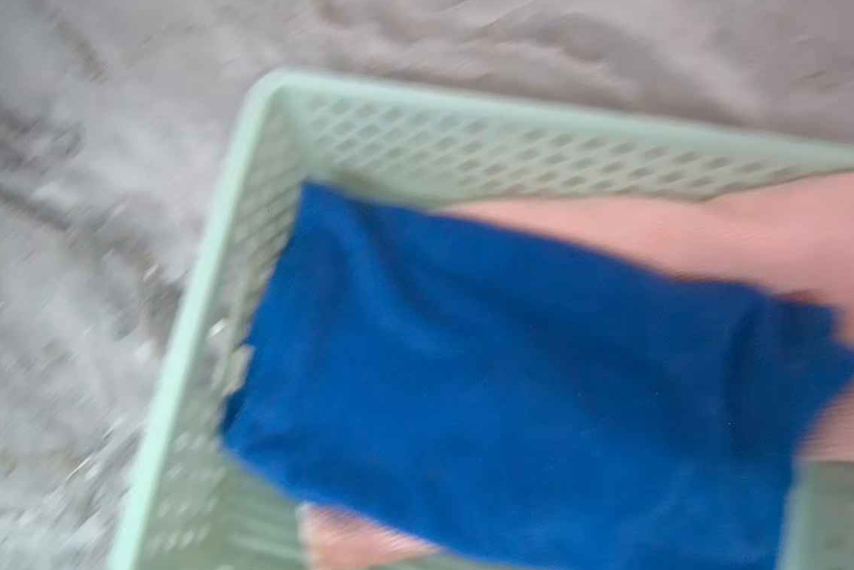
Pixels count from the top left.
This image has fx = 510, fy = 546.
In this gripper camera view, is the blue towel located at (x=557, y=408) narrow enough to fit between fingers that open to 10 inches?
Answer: yes
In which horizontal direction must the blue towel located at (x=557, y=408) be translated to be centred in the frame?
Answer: left
